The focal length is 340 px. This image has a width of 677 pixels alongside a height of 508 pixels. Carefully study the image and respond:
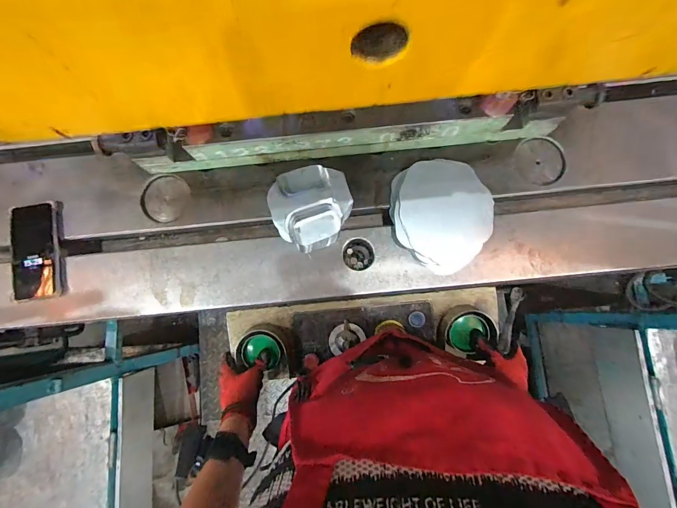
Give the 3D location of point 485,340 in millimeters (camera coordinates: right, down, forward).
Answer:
(252, 148, 592)

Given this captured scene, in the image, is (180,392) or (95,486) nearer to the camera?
(95,486)

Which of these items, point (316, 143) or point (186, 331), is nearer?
point (316, 143)

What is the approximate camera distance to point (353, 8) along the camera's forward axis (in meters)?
0.120

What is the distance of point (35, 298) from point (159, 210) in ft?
0.790

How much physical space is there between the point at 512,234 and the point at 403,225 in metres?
0.183

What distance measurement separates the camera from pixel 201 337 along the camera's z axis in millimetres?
1360

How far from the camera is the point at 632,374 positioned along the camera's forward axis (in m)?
0.851

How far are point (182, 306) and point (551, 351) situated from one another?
1367 millimetres

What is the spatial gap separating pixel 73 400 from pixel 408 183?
98.1 centimetres

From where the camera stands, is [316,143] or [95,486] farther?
[95,486]

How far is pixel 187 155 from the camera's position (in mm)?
548

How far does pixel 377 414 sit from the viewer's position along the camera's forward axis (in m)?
0.268

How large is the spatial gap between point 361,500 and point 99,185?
2.090 feet

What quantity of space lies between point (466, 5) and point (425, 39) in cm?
1.9

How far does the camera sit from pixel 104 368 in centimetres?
86.1

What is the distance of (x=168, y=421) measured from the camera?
134.5 cm

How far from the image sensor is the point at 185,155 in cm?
54.8

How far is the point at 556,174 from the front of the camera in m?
0.588

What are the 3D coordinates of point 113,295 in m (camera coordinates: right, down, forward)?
(-0.377, 0.070, 0.576)

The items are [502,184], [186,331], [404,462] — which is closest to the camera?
[404,462]

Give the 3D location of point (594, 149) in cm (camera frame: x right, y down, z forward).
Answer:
(42.6, -17.4, 57.4)

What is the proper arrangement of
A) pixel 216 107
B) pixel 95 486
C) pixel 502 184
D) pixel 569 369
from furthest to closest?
1. pixel 569 369
2. pixel 95 486
3. pixel 502 184
4. pixel 216 107
